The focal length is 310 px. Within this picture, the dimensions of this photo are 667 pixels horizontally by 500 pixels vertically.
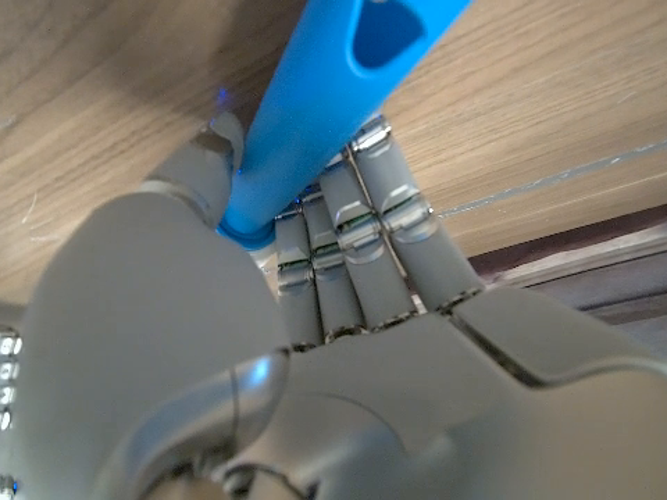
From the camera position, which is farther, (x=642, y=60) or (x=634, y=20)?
(x=642, y=60)

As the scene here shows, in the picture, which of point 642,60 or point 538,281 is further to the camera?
point 538,281

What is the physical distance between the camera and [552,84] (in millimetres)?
174

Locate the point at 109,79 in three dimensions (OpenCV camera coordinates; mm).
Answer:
(-84, -58, 105)

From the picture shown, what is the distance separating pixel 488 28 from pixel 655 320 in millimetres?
518

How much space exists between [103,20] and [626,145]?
32.6 cm

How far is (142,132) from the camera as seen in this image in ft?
0.427

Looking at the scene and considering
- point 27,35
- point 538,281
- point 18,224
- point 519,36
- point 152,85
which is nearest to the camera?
point 27,35

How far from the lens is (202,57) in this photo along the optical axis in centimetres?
10.9

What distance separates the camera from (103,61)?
0.099m

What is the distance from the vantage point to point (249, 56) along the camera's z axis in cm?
11.4

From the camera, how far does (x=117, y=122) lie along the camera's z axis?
12.2 cm

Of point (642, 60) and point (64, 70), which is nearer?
point (64, 70)

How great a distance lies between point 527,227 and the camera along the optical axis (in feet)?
1.304

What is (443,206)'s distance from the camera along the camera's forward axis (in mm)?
276

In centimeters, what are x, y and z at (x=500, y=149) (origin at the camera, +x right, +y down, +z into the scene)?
(10.4, -5.8, 21.7)

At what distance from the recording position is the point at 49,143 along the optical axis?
0.121 metres

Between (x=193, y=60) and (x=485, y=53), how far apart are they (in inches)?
4.75

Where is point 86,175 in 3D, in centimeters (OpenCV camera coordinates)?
(-12.8, -3.6, 14.4)

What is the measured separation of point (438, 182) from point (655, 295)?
0.449 meters

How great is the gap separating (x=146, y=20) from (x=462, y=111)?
0.150 meters

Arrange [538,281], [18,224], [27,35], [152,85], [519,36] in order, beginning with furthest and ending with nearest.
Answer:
1. [538,281]
2. [18,224]
3. [519,36]
4. [152,85]
5. [27,35]

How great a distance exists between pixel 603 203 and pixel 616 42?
0.277 meters
